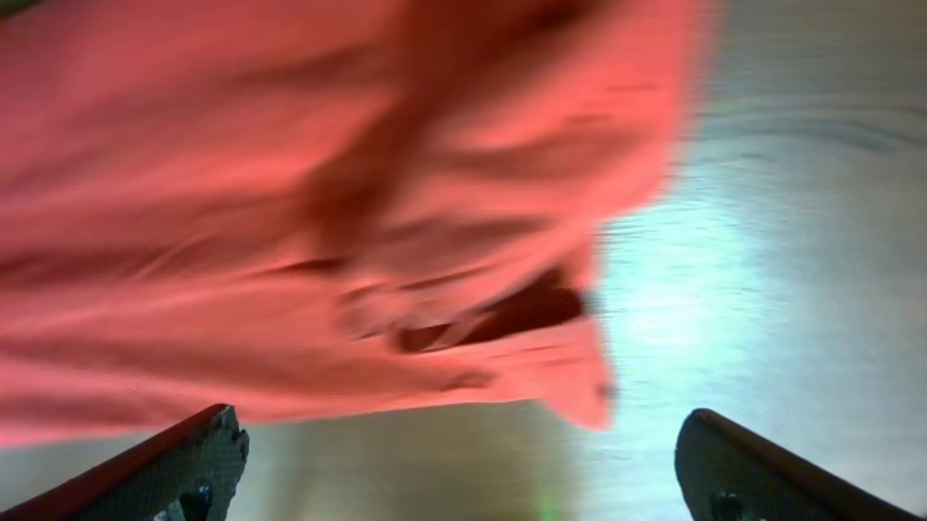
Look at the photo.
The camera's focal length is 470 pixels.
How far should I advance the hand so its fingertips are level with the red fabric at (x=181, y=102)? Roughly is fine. ~11 cm.
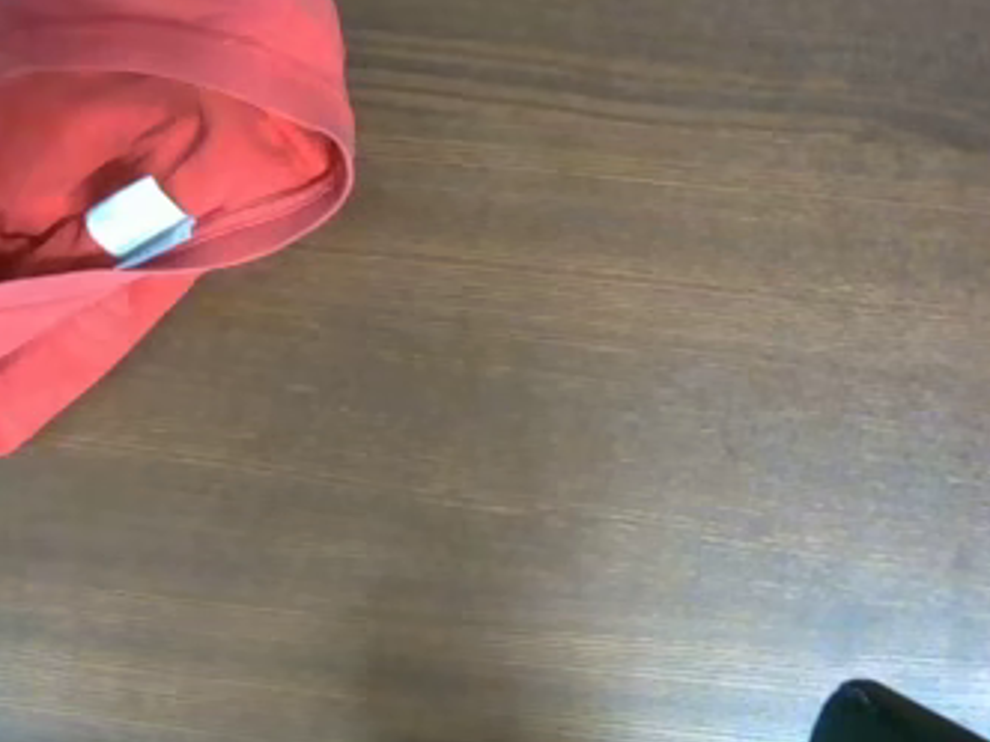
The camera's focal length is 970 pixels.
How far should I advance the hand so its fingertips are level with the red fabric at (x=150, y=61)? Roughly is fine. ~32 cm.
